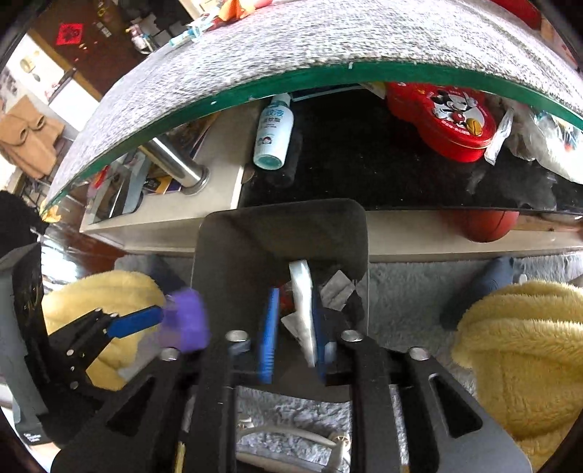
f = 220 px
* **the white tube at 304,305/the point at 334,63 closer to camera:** The point at 334,63.
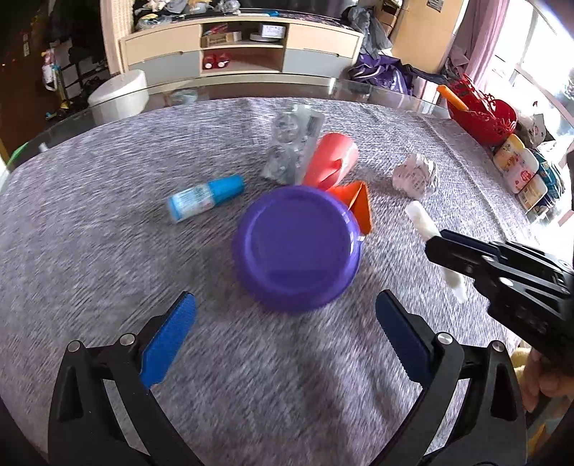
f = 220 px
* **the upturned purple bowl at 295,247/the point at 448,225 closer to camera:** The upturned purple bowl at 295,247.
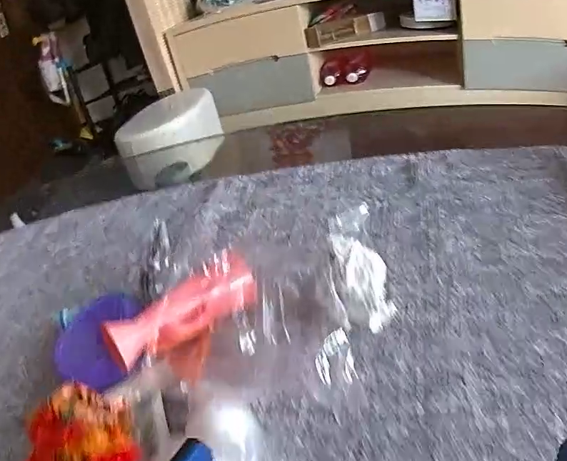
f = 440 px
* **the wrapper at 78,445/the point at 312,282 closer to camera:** The wrapper at 78,445.
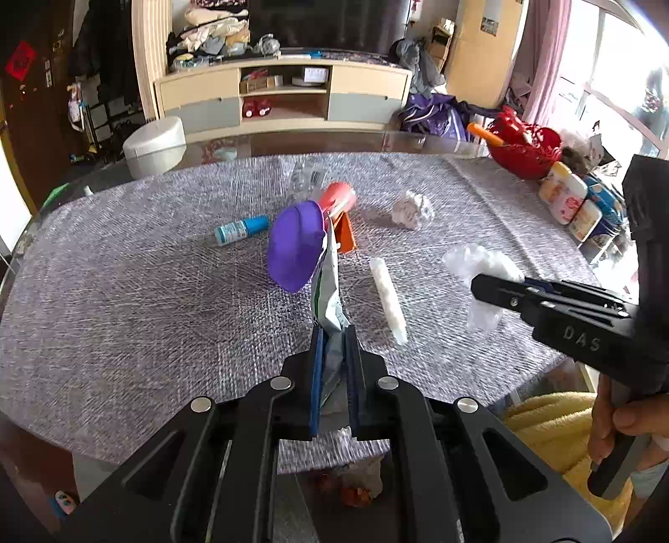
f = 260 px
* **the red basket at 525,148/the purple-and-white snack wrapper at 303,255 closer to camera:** The purple-and-white snack wrapper.
